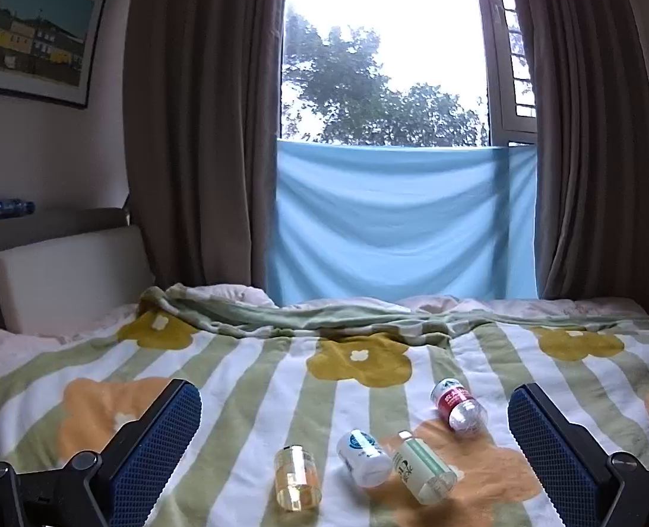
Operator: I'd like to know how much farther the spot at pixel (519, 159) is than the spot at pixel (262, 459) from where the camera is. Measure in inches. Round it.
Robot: That's about 30 inches.
